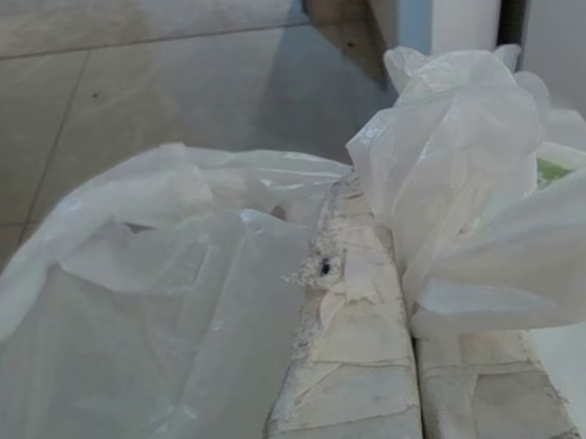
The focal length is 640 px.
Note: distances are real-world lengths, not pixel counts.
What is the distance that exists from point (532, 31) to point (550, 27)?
0.084ft

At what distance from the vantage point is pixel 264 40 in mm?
1540

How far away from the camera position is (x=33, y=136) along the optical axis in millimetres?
1353

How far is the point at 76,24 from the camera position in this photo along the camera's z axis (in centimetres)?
170.2

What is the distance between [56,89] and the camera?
1.477m

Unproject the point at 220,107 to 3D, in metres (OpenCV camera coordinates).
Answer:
(-0.151, -0.233, 1.360)

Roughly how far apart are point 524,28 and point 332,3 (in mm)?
759

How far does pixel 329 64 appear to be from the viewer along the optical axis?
4.707 feet

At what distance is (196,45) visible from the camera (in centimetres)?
155.8

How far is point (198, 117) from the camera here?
133.8 centimetres

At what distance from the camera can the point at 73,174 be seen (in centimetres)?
124.1

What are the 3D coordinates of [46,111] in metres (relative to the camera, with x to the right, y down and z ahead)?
(-0.526, -0.231, 1.418)

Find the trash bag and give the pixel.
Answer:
[477, 153]
